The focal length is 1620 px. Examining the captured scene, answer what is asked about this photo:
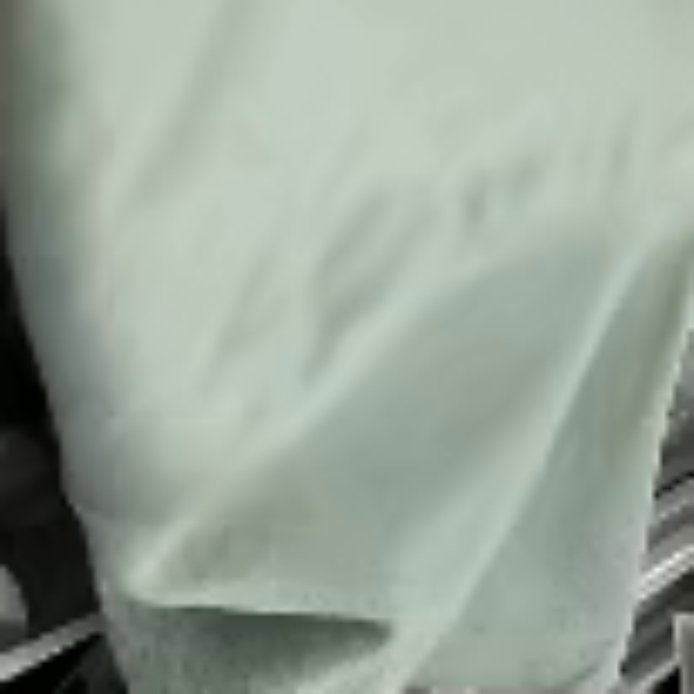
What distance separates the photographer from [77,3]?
5.67 inches

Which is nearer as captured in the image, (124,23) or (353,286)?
(124,23)

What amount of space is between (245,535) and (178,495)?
0.058 ft

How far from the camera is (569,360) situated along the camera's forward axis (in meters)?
0.284

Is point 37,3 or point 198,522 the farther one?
point 198,522

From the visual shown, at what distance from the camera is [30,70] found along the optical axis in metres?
0.146

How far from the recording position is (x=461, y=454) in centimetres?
26.6

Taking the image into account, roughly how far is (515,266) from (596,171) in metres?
0.020

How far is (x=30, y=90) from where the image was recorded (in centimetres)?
14.8

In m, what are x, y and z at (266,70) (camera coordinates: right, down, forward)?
(-0.009, -0.029, 0.175)

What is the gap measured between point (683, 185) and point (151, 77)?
161mm

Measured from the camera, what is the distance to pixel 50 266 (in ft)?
0.557

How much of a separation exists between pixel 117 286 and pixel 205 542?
5.6 cm

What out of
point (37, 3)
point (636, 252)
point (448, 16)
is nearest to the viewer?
point (37, 3)

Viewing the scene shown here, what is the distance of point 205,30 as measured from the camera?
161mm

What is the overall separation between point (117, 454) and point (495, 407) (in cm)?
8.6

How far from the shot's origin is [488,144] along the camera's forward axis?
0.230 m

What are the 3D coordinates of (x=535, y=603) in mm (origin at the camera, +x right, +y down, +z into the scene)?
(36, 49, 306)

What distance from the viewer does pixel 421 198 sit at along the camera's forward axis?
0.227m

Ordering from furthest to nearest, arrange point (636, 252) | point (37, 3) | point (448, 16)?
point (636, 252), point (448, 16), point (37, 3)

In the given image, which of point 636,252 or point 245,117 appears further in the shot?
point 636,252

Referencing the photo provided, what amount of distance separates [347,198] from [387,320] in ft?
0.116

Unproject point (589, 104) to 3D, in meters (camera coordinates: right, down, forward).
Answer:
(0.036, -0.036, 0.244)
